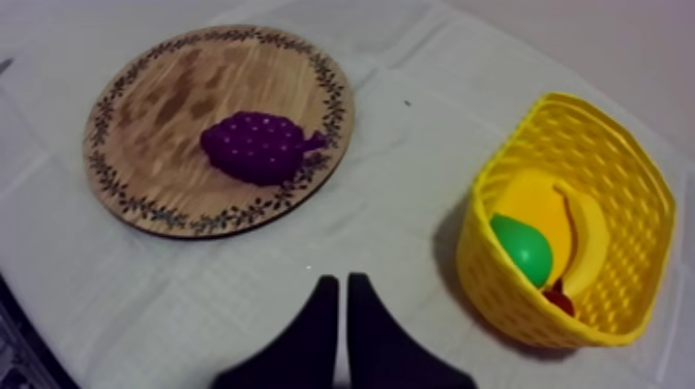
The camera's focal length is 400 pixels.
depth of the spot at (43,98)
I need it in cm.
Answer: approx. 38.2 cm
How far do you reckon the spot at (43,98) is from the spot at (55,93) (cm)?
Answer: approx. 1.8 cm
I want the depth gap: how far behind the spot at (564,325) is the spot at (201,328) (cm)?
Answer: approx. 6.4 cm
Measured from the camera, is the spot at (459,283) farther than the spot at (295,64)?
Answer: no
Where along the depth axis is the spot at (63,91), counting from the camera (cm)?
Answer: approx. 39.1 cm
Give me the range from the camera to the spot at (55,93). I need it in cm.
Answer: approx. 38.7 cm
